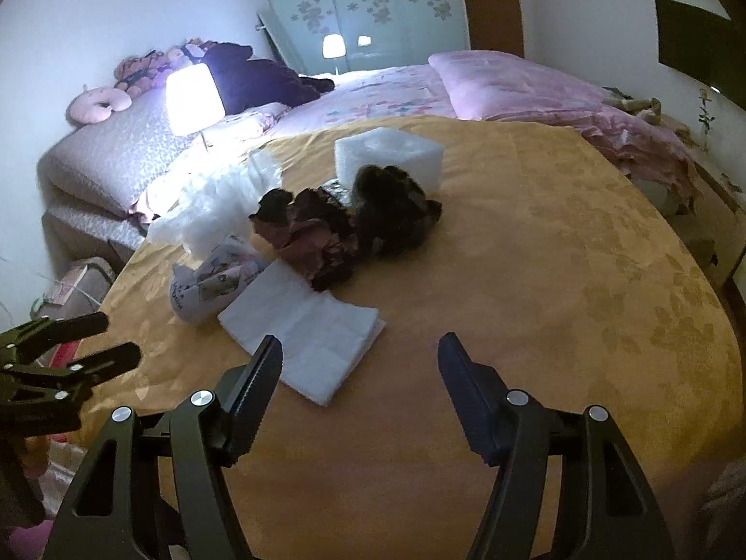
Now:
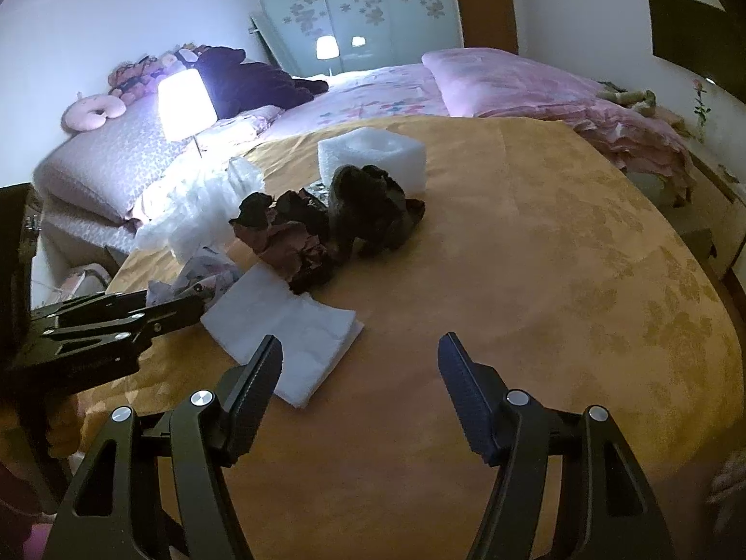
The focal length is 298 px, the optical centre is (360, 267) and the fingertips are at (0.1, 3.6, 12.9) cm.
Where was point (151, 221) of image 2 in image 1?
[162, 215]
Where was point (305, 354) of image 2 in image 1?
[327, 351]
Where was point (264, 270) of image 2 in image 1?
[283, 267]
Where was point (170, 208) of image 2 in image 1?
[185, 202]
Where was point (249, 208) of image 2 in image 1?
[271, 204]
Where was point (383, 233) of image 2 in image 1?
[404, 233]
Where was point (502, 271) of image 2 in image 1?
[519, 272]
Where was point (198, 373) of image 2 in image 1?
[216, 367]
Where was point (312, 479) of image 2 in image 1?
[335, 476]
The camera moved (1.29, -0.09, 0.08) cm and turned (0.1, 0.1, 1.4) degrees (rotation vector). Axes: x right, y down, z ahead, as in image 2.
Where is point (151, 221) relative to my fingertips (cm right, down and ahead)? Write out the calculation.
Match in image 1: (162, 215)
Lens distortion: too large to triangulate
Depth by eye: about 20.0 cm
Right of the camera: about -17.2 cm
Down from the camera: about -3.7 cm
From the fingertips = (right, down, depth) - fingertips = (-17.2, -3.7, 20.0) - (0.1, 3.6, 12.9) = (-17.3, -7.3, 7.1) cm
Between the fingers? no
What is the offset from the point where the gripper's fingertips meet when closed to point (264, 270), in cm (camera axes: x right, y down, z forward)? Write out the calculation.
Match in image 1: (283, 267)
Lens distortion: too large to triangulate
Depth by eye: about 18.7 cm
Right of the camera: about -6.3 cm
Down from the camera: about 0.2 cm
From the fingertips = (right, down, depth) - fingertips = (-6.3, 0.2, 18.7) - (0.1, 3.6, 12.9) = (-6.4, -3.4, 5.8) cm
Between the fingers? no
